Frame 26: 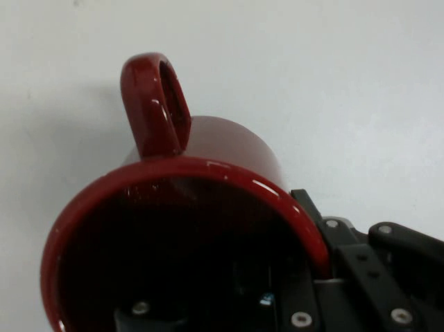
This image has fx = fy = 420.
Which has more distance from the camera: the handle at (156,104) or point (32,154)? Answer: point (32,154)
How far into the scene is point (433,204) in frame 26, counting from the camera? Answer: roughly 11 inches
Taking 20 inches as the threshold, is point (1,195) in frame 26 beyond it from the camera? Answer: no
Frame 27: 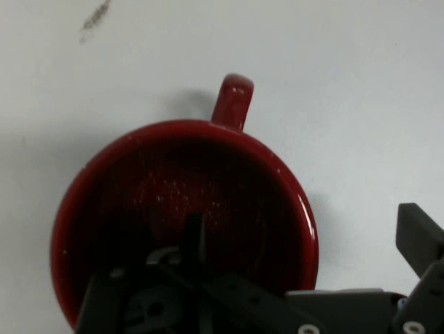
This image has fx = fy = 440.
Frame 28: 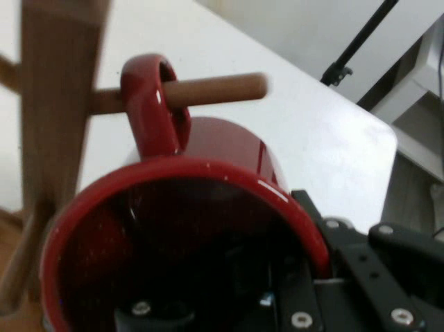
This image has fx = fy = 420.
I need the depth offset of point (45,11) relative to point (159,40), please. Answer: roughly -17 inches
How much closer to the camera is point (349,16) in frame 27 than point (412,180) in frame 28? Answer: 49 inches
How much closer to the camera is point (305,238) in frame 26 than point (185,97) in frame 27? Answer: 4 inches
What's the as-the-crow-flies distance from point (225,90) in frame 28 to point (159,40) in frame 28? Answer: roughly 18 inches
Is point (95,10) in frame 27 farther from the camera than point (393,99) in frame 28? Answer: no
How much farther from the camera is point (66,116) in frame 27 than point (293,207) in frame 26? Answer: 4 inches
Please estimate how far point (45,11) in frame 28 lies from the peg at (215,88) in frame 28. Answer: roughly 2 inches
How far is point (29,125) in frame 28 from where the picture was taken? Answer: roughly 6 inches
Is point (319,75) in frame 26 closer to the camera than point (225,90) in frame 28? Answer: no
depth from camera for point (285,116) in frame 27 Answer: roughly 9 inches
